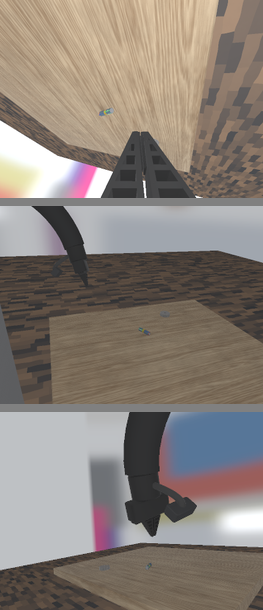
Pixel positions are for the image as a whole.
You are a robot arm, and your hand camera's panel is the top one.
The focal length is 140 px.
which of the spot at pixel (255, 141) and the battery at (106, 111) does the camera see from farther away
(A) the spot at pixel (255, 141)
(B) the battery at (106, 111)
(A)
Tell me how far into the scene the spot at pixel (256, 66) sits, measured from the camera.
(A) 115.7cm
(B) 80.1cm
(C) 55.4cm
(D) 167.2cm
(B)
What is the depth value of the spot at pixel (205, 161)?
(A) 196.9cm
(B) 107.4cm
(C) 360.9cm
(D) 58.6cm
(A)
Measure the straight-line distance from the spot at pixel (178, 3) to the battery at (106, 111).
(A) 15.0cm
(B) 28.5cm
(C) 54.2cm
(B)
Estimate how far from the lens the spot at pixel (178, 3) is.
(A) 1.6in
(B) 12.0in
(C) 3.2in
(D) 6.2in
(D)
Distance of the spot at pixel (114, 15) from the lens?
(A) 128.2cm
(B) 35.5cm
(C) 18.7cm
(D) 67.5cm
(C)
